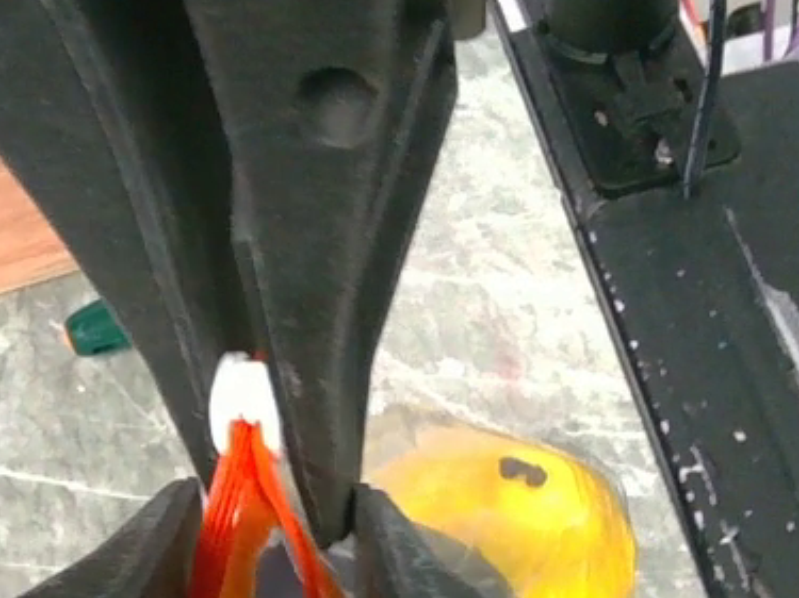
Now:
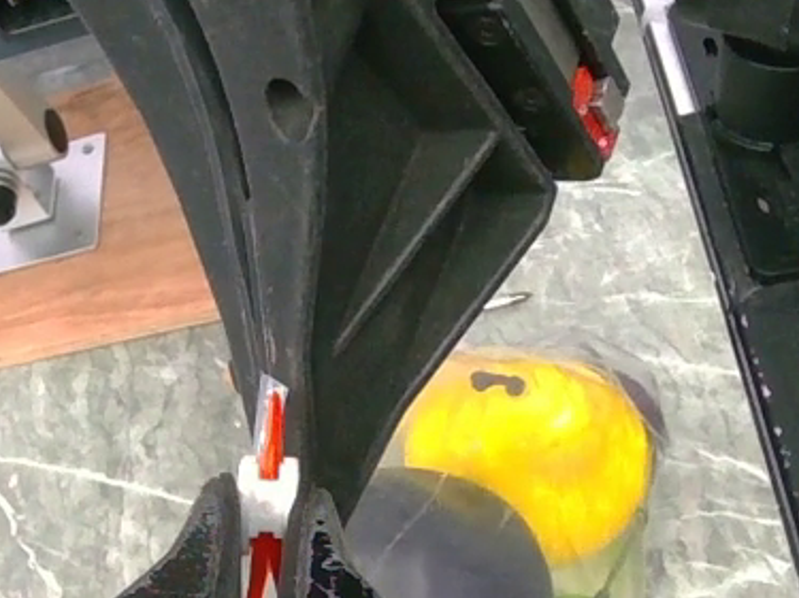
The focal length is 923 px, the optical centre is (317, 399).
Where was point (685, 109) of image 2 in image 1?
[517, 25]
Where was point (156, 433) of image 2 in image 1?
out of view
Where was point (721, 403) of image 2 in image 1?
[577, 321]
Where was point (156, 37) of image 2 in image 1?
moved
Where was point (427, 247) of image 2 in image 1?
moved
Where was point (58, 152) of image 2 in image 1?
out of view
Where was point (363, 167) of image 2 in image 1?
moved
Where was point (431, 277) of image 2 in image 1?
moved
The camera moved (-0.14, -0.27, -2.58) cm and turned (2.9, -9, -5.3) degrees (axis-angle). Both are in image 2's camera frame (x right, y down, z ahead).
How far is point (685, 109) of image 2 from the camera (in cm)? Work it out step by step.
Match in image 1: (517, 25)
Lens distortion: small
With the camera's turn undone = (517, 25) rotated by (-2.9, 9, 5.3) degrees = (703, 88)
Disparity in y = 88 − 109 = -21 px
Pixels from centre = 88 − 399 = -311 px
Depth = (focal length × move down − pixels from centre × move ahead) / disparity = (923 × (-0.27) − (-311) × (-2.58)) / (-21) = (-249.21 − 802.38) / (-21) = -1051.59 / (-21) = 50.1 cm
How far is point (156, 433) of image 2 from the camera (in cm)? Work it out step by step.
Match in image 1: out of view, so can't triangulate
Estimated depth ≈ 50.9 cm
